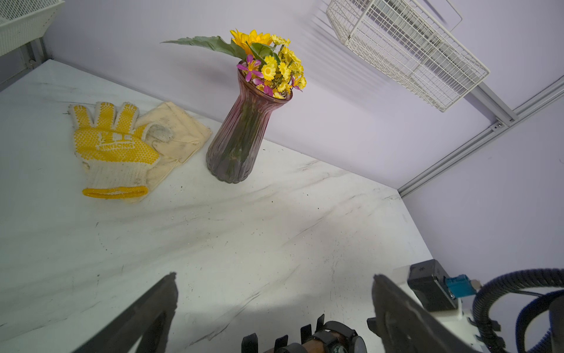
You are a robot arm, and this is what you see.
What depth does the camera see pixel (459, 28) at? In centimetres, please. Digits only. 43.5
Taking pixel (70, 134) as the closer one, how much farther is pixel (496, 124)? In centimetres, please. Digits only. 30.6
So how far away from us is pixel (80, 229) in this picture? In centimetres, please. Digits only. 27.0
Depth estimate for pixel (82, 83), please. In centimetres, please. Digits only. 40.1
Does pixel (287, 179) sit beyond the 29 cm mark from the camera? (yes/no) yes
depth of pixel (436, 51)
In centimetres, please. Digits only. 42.6
